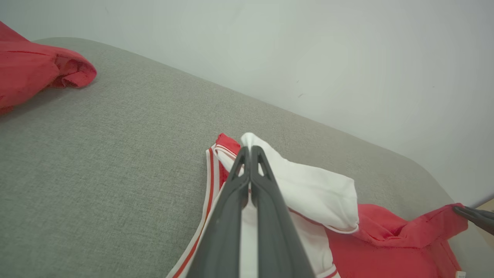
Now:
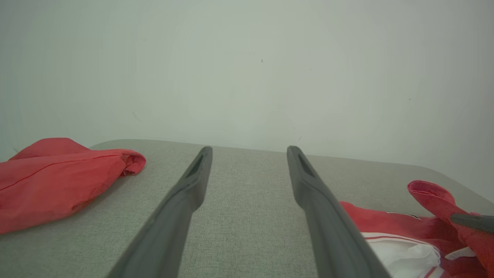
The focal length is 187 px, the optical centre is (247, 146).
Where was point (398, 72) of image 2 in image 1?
[439, 51]
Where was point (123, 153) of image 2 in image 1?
[58, 55]
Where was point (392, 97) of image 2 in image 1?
[418, 78]
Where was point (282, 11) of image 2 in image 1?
out of view
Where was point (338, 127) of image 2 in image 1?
[346, 95]
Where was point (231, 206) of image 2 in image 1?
[194, 160]
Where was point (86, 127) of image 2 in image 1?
[46, 15]
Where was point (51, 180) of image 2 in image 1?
out of view
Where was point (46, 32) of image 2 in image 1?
out of view
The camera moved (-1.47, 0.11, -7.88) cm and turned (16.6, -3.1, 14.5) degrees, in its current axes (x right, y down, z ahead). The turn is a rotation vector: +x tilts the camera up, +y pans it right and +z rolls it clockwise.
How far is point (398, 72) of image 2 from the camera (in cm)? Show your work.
In image 1: (439, 51)
Lens distortion: too large to triangulate
Depth: about 64.4 cm
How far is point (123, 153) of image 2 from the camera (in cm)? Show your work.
In image 1: (58, 55)
Lens distortion: too large to triangulate
Depth: about 31.4 cm
